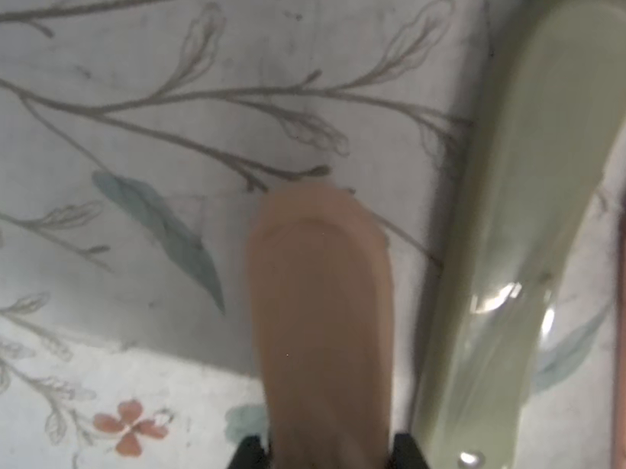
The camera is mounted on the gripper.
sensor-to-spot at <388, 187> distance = 9.6 cm
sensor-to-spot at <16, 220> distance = 9.9 cm
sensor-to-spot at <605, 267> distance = 10.3 cm
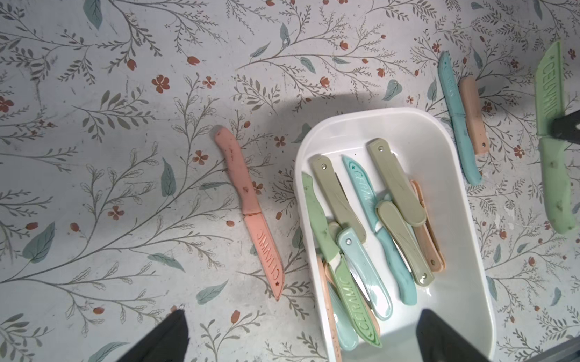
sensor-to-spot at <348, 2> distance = 29.8 cm
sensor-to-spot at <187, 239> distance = 23.0 cm
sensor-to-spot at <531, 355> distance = 28.1 cm
